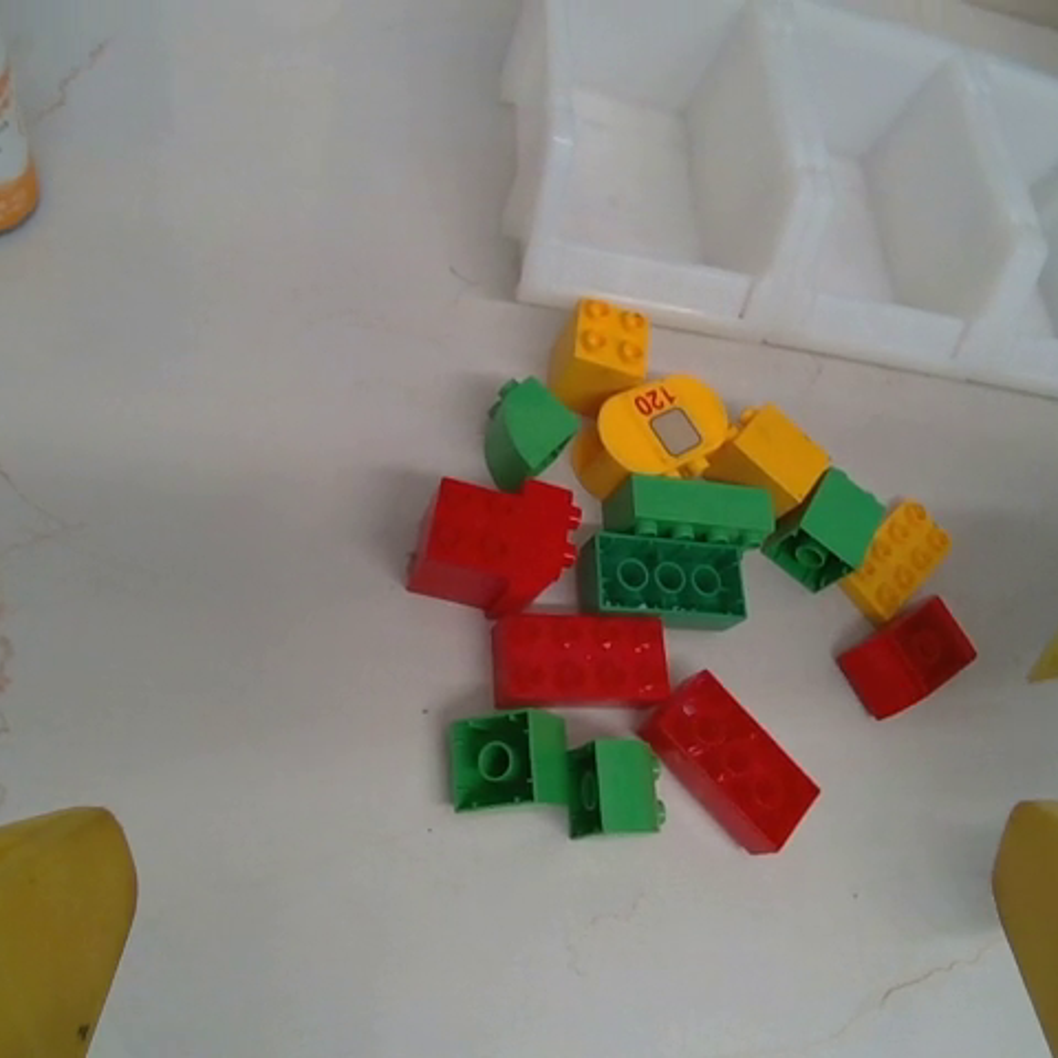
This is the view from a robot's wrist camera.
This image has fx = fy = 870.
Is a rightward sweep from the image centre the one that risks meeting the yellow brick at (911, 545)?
yes
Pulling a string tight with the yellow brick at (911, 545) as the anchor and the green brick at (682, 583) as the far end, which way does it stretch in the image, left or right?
left
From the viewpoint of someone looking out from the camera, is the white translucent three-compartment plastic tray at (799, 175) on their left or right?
right
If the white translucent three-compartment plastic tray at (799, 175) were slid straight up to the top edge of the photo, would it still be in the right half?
yes
